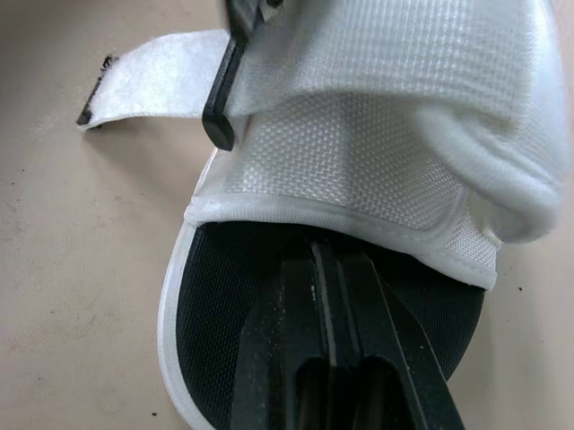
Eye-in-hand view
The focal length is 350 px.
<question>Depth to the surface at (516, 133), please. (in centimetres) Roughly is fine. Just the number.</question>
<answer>6</answer>
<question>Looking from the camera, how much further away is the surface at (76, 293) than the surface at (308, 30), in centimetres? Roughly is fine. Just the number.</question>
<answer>4</answer>
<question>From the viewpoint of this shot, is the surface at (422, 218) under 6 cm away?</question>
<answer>no</answer>
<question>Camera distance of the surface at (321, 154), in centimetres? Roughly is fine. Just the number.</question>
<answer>8</answer>
